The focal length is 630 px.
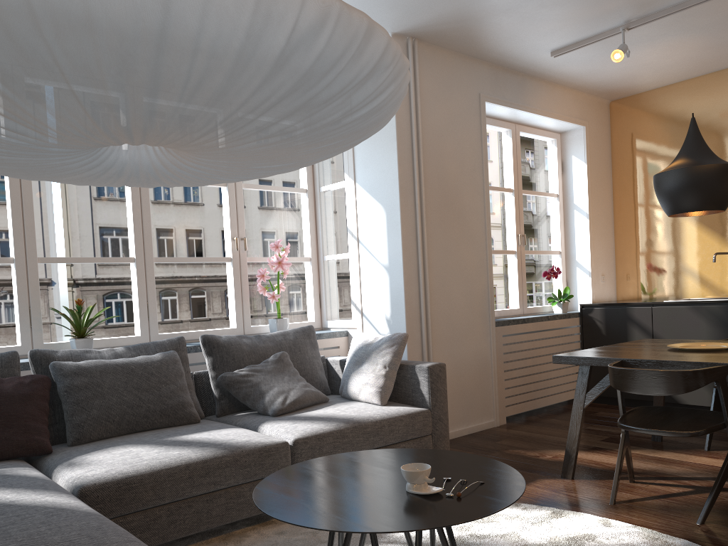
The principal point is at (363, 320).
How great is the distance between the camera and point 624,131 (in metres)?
5.91

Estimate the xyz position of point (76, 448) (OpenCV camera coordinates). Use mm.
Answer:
(-1315, 585, 2875)

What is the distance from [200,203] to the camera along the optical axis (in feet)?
171

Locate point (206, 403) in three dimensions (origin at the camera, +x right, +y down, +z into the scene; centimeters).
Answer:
(-93, 49, 370)

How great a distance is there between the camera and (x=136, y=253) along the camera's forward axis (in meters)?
4.01

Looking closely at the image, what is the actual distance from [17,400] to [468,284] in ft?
9.93

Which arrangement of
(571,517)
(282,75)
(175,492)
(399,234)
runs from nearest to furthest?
(282,75), (175,492), (571,517), (399,234)

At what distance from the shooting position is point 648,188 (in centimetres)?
578

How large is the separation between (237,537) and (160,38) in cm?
228

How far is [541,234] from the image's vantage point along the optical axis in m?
51.2

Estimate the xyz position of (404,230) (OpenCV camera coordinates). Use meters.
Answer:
(0.27, -0.60, 4.24)

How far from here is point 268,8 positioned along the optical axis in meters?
1.12

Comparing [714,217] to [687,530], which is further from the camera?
[714,217]

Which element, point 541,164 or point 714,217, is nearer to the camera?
point 714,217

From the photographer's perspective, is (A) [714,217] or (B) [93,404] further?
(A) [714,217]

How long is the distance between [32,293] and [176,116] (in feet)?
9.12

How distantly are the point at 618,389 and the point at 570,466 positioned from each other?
0.71 metres

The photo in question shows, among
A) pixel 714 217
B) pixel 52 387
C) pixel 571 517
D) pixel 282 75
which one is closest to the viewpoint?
pixel 282 75

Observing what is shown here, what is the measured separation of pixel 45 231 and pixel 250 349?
54487 mm

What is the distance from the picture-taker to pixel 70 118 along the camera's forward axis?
4.20ft

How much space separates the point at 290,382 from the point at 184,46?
8.77ft

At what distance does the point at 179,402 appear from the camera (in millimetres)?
3269

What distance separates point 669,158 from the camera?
5.62 metres
